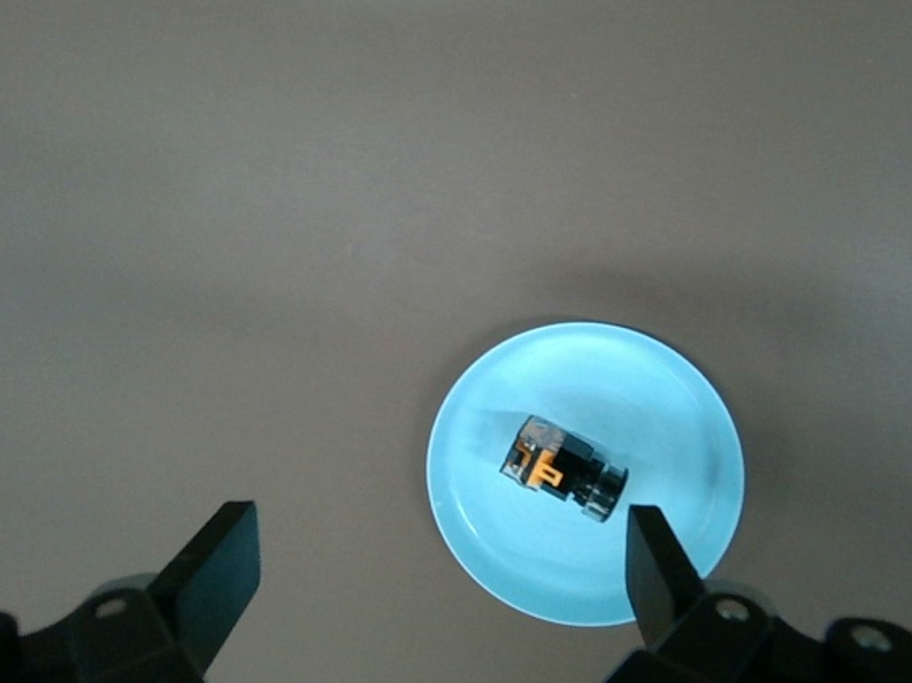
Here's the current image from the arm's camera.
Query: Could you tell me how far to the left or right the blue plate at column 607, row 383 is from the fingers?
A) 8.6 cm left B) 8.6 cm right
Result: B
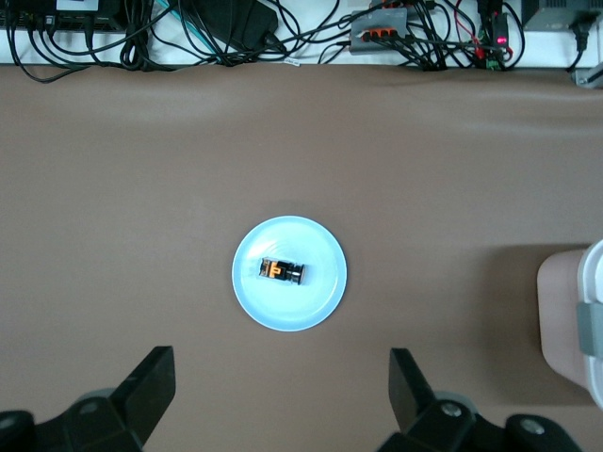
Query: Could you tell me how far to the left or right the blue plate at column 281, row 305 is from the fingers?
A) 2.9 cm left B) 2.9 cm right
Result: A
